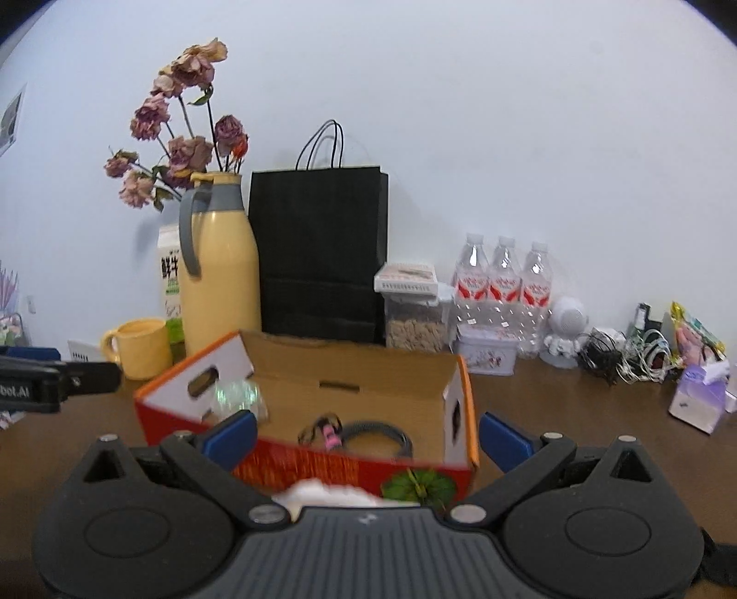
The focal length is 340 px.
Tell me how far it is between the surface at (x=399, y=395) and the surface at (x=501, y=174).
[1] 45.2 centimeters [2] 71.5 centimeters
1
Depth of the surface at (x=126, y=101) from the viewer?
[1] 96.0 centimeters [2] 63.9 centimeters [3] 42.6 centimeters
2
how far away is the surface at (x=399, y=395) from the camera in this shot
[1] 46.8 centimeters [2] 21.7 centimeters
1
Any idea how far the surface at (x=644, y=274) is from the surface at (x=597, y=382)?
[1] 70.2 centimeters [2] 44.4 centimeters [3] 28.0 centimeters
3
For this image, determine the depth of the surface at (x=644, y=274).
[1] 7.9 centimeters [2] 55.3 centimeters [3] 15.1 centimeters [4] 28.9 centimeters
2
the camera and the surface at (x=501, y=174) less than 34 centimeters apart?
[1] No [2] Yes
1
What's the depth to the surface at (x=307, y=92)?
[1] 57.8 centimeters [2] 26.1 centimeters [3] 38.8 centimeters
1
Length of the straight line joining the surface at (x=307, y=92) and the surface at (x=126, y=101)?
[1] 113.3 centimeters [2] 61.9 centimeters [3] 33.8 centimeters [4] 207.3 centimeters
2
